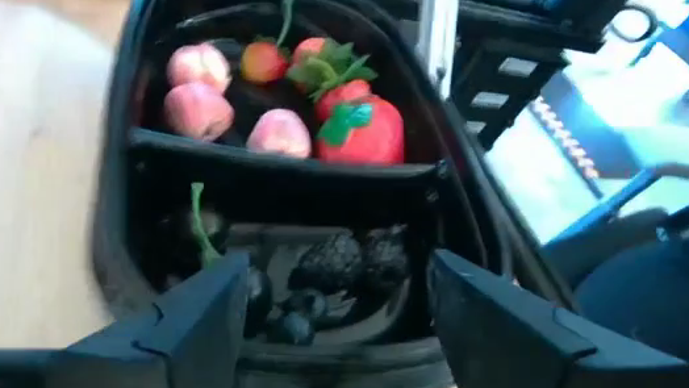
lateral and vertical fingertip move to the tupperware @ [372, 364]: Right by 0.4 inches, down by 1.1 inches.
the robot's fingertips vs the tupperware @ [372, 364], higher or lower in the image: Higher.
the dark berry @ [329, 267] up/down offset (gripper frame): Down by 1.3 inches.
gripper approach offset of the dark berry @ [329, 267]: 2.4 inches.
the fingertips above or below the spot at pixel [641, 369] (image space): Above.
